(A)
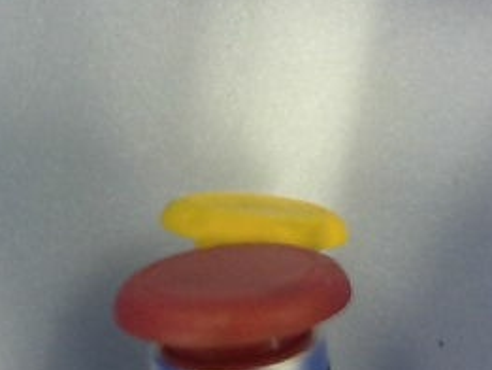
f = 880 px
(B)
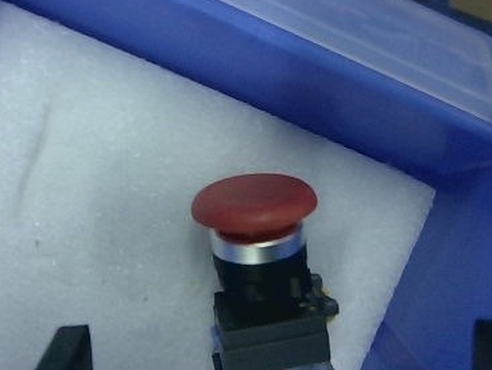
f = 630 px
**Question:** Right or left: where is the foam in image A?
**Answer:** left

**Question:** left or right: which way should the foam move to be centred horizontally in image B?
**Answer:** right

